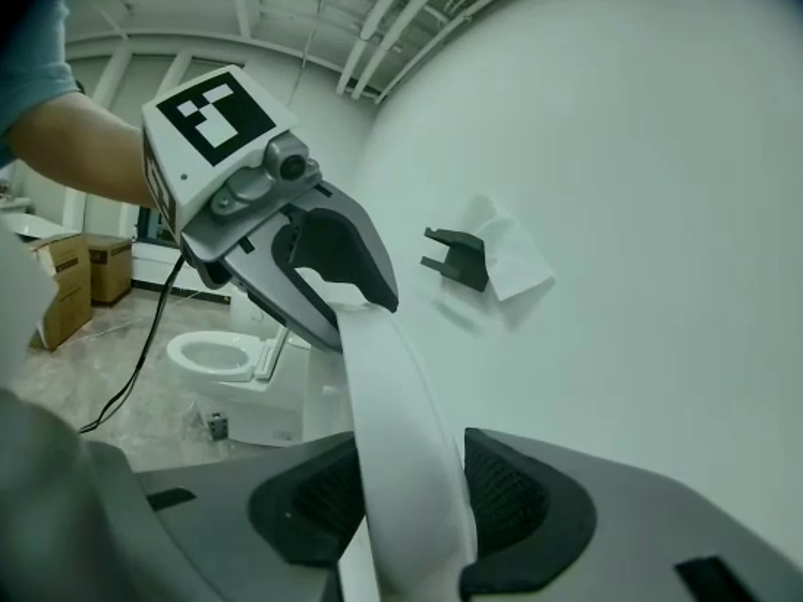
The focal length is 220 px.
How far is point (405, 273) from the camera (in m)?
0.749
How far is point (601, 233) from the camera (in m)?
0.270
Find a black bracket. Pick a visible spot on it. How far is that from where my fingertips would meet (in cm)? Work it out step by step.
Where the fingertips would meet: pixel (408, 427), depth ≈ 10.7 cm
Black bracket: pixel (457, 257), depth ≈ 51.7 cm
Forward = object depth - fingertip depth = 51.7 - 10.7 = 41.0 cm
Right of the fingertips ≈ 9.1 cm
Down from the fingertips ≈ -21.0 cm
Total distance = √(forward² + right² + down²) = √(41.0² + 9.1² + (-21.0)²) = 47.0 cm
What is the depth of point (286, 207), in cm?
12.5
